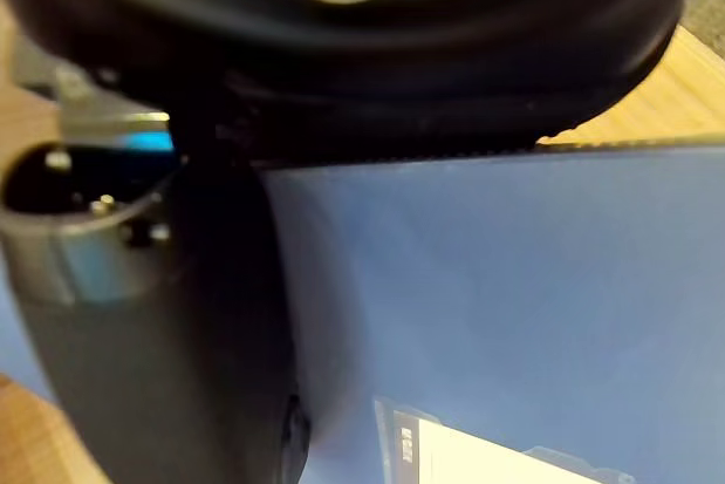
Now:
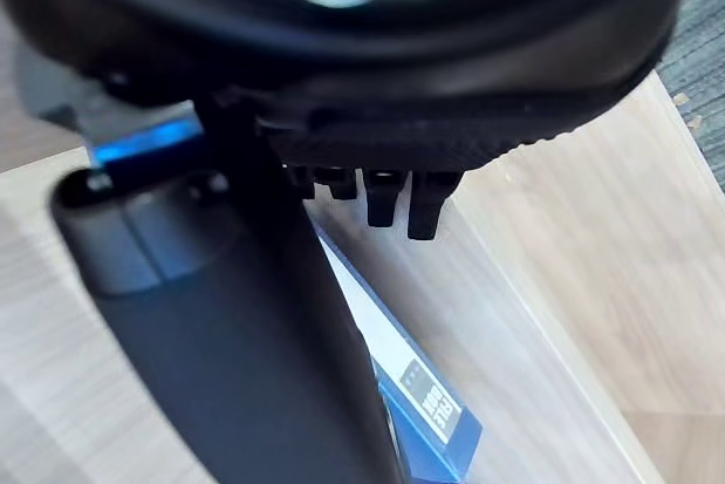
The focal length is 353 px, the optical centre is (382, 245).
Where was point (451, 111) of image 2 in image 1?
on the gripper
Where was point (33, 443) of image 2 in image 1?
out of view
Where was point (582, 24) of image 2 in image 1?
on the gripper
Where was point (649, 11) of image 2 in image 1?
on the gripper
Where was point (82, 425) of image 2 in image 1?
out of view
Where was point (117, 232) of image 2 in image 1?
moved
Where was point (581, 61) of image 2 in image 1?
on the gripper
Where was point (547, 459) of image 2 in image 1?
out of view
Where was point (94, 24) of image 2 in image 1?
on the gripper
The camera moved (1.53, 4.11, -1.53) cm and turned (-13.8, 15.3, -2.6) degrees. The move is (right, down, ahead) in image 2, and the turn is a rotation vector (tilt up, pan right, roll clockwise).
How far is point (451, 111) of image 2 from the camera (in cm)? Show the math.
Same point in image 1: it moves with the camera, so can't triangulate
Depth by eye ~ 5.7 cm
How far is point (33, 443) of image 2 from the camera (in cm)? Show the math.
Same point in image 1: out of view, so can't triangulate
Depth by eye ~ 29.2 cm
